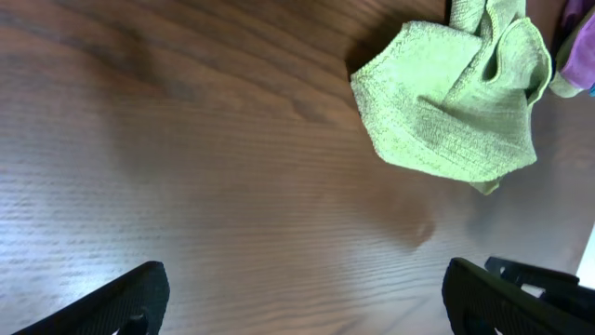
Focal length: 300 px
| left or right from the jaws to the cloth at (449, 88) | right |
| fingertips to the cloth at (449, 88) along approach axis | 19.9 cm |
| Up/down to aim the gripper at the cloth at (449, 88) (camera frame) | up |
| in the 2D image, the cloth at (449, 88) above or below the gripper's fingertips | above |
